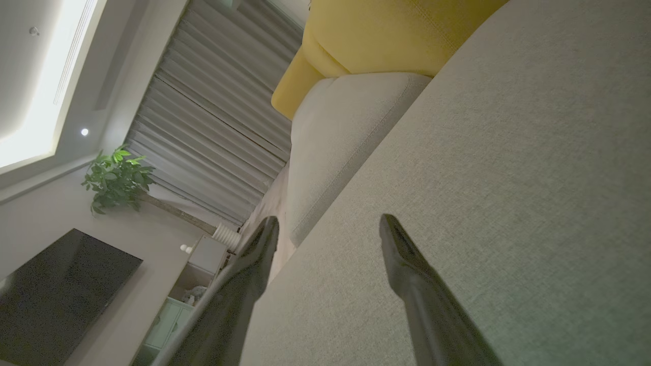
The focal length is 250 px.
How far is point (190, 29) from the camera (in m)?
2.999
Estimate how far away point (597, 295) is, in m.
0.113
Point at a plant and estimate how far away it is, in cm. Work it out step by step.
Position in the image: (117, 178)
Edges: (115, 149), (120, 207)
Apparent size = √((120 − 115)² + (207 − 149)²) = 58 px
Actual size ≈ 69.0 cm
Depth = focal length × actual size / apparent size = 250 × 69.0 / 58 = 297.4 cm
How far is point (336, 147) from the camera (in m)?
0.674
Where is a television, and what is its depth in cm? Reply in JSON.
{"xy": [56, 290], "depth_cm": 192.2}
